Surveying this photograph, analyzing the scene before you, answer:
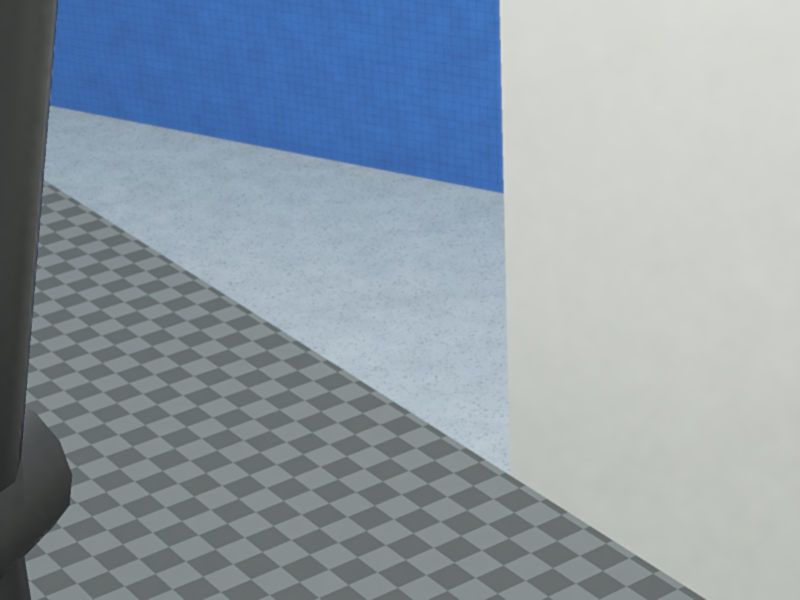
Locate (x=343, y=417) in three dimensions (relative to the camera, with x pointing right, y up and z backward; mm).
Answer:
(-40, -83, -1307)

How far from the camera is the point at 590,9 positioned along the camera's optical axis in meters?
1.438

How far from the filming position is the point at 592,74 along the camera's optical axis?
146.0 cm

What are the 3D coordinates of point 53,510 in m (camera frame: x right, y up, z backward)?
(-0.163, -0.099, -0.873)

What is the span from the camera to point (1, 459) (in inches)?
32.37

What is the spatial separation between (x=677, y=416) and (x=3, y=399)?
86.8 cm

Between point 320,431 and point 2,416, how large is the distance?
1.631 ft

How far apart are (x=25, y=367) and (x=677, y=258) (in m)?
0.797

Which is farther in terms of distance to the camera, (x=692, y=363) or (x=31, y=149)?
(x=692, y=363)

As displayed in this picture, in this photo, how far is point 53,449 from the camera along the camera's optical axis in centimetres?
87.0

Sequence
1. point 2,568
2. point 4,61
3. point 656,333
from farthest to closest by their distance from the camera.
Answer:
1. point 656,333
2. point 2,568
3. point 4,61

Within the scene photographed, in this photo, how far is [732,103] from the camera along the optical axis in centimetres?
143.8

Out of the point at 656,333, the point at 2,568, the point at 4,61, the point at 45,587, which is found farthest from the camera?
the point at 656,333

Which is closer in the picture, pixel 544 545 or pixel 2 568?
pixel 2 568

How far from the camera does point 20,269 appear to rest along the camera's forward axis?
0.777 meters

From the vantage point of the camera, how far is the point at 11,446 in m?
0.826

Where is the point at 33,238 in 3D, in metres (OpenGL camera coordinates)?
(-0.154, 0.026, -0.778)

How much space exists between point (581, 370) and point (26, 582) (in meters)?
0.778

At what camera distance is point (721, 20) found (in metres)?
1.412

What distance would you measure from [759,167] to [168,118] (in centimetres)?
300.3

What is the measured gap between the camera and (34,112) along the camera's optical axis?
0.743 metres

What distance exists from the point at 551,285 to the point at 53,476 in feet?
2.451
